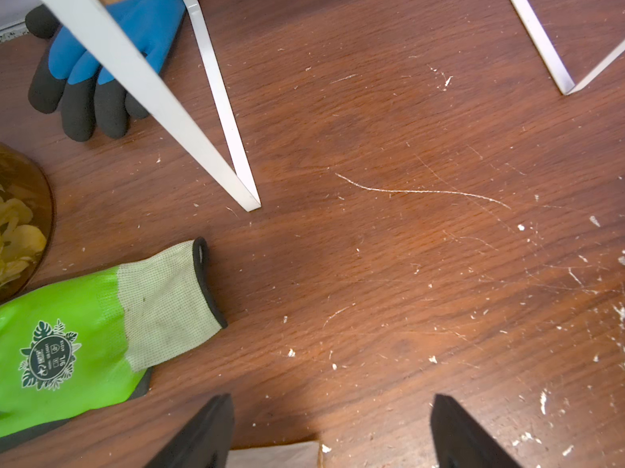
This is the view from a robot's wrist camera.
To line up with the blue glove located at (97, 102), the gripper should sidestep left.
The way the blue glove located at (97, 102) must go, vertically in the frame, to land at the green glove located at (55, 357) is down.
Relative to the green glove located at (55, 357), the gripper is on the right.
